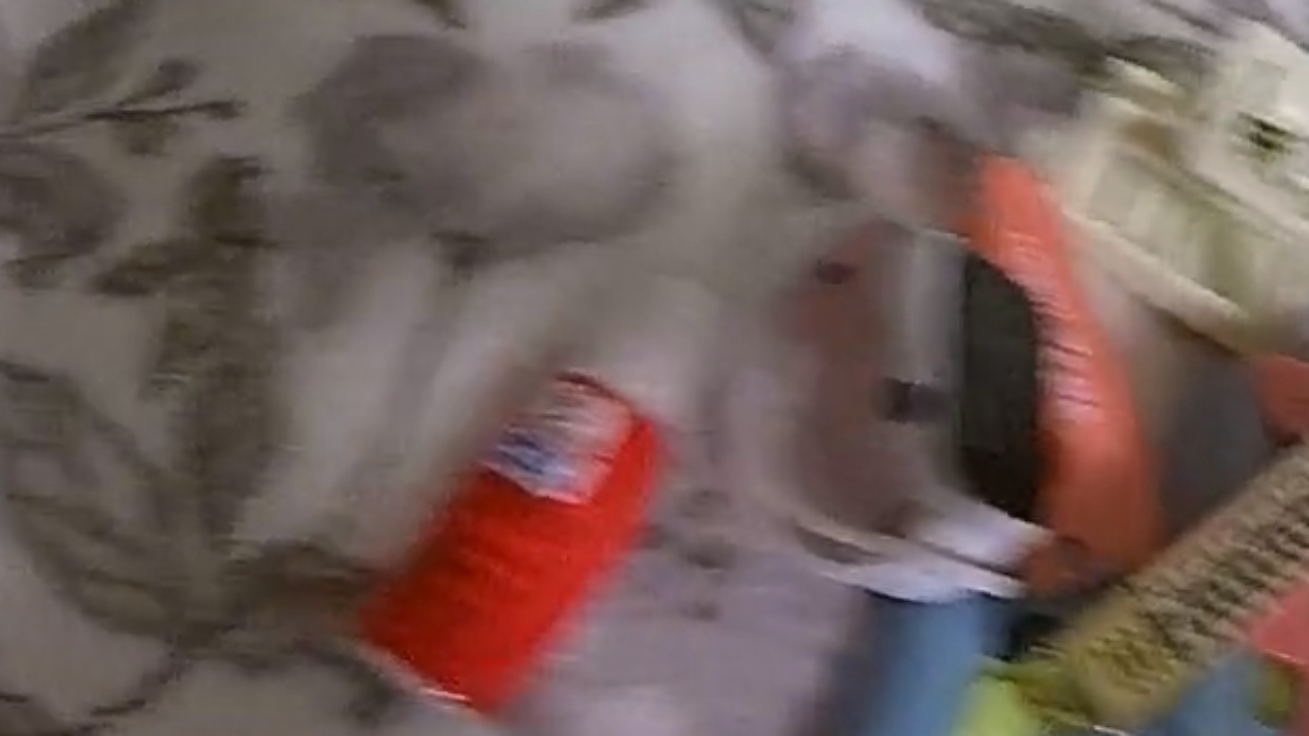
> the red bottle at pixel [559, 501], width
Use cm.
2.5
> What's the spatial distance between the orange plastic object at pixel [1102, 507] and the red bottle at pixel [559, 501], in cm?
8.1
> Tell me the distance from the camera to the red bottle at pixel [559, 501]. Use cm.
18.5
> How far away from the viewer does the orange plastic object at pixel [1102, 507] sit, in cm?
19.5
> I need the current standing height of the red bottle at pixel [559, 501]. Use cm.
1.9
